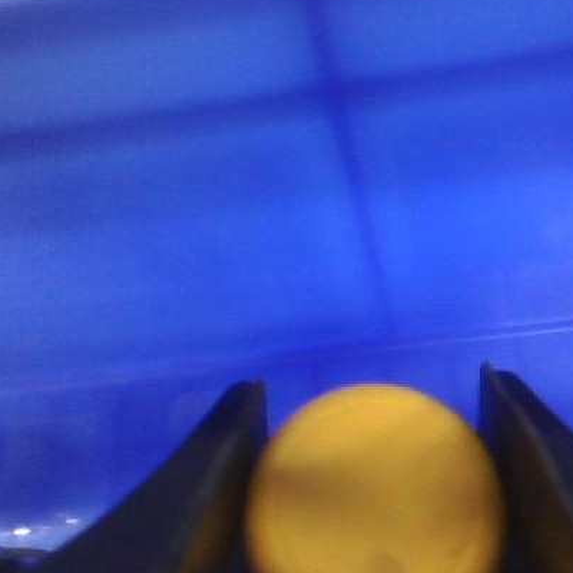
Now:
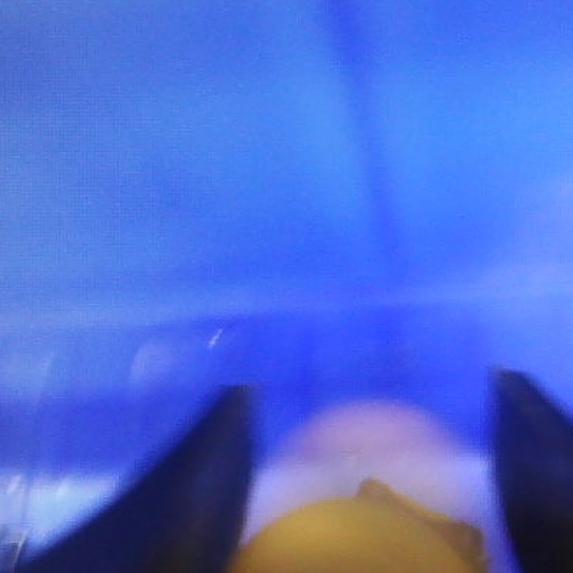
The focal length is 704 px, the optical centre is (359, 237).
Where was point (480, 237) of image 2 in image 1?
[456, 296]
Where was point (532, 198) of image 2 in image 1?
[494, 266]
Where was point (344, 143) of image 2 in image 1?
[349, 233]
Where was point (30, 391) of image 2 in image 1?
[83, 439]
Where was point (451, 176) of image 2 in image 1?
[431, 253]
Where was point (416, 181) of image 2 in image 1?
[403, 257]
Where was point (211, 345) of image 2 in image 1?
hidden
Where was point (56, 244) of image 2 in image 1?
[113, 315]
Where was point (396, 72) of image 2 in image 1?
[388, 185]
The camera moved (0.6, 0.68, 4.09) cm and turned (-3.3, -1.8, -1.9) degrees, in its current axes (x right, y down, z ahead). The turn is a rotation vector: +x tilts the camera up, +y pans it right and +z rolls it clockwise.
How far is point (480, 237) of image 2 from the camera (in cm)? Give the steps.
In image 1: (456, 296)
Lens distortion: small
With the camera's turn undone = (456, 296) rotated by (3.3, 1.8, 1.9) degrees = (477, 259)
Shift in y = 259 - 237 = 22 px
Pixels from centre = 259 - 237 = 22 px
Depth = (focal length * move down - pixels from centre * move ahead) / shift = (704 * 0.68 - 22 * 4.09) / 22 = (478.72 - 89.98) / 22 = 388.74 / 22 = 17.7 cm
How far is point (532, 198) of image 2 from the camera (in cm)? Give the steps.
In image 1: (494, 266)
Lens distortion: small
With the camera's turn undone = (494, 266) rotated by (3.3, 1.8, 1.9) degrees = (517, 230)
Shift in y = 230 - 198 = 32 px
Pixels from centre = 230 - 237 = -7 px
Depth = (focal length * move down - pixels from centre * move ahead) / shift = (704 * 0.68 - (-7) * 4.09) / 32 = (478.72 - (-28.63)) / 32 = 507.35 / 32 = 15.9 cm
